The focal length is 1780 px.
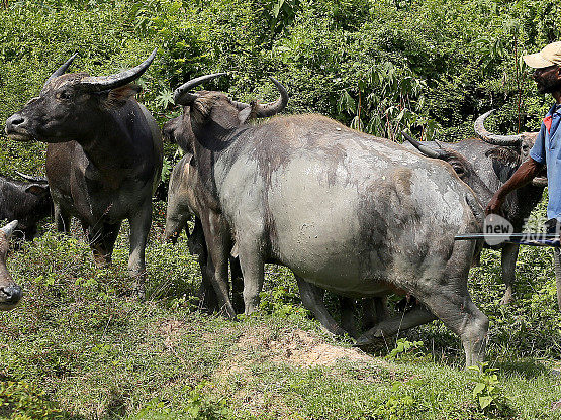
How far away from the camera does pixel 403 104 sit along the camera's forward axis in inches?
1069

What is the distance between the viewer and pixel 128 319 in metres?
16.2

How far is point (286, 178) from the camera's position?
15973 millimetres

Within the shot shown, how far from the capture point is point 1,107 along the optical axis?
87.9ft

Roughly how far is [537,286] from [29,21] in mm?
14568

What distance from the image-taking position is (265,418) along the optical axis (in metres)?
12.9

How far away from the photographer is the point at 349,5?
2973cm

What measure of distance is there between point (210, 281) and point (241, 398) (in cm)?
538

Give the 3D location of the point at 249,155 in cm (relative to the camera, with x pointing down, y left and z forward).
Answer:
(-51, 29, 1675)

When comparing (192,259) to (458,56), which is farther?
(458,56)

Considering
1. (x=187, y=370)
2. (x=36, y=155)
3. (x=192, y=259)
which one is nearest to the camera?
(x=187, y=370)

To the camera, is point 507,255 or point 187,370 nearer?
point 187,370

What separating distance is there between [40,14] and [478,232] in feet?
64.8

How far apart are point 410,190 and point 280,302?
10.1 feet

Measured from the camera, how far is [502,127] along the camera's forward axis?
28.7 meters

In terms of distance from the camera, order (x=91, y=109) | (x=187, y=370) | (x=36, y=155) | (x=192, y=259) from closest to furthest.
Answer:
(x=187, y=370)
(x=91, y=109)
(x=192, y=259)
(x=36, y=155)

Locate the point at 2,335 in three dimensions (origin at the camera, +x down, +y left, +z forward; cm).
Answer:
(110, 243, 1556)

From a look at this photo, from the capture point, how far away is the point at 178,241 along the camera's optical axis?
23.9 meters

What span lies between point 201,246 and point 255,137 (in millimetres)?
2967

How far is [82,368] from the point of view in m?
14.4

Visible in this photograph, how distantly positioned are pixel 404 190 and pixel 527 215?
519cm

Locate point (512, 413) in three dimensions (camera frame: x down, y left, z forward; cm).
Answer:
(145, -165, 1262)
